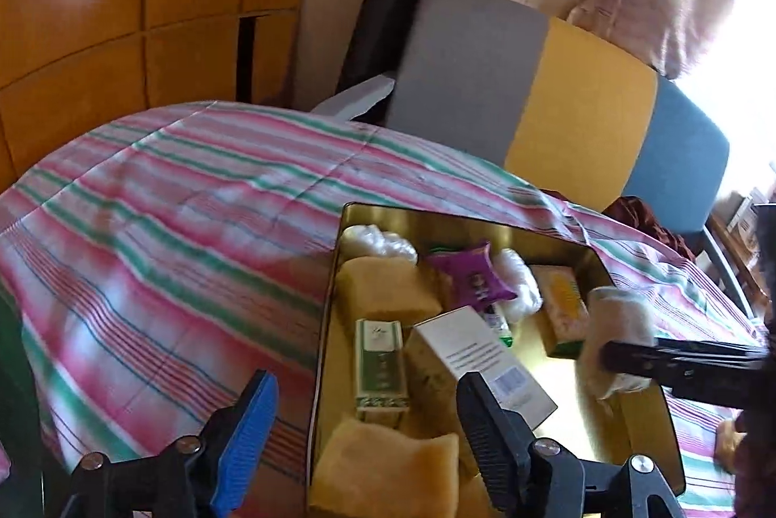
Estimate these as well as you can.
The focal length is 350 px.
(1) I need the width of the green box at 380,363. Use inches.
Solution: About 1.2 in.
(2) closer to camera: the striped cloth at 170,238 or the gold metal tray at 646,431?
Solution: The gold metal tray.
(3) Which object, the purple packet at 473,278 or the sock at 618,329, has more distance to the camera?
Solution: The purple packet.
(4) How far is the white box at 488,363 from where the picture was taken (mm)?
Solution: About 202 mm.
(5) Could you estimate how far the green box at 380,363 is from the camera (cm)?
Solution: About 21.8 cm.
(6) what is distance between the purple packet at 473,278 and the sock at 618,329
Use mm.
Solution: About 121 mm.
